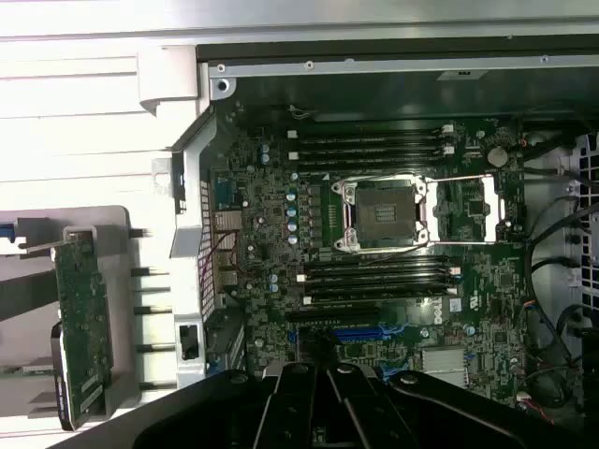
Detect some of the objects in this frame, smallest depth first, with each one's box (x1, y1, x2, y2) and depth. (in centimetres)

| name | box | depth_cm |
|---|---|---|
| green computer motherboard | [211, 119, 525, 403] | 35.9 |
| silver heatsink | [422, 346, 467, 388] | 36.3 |

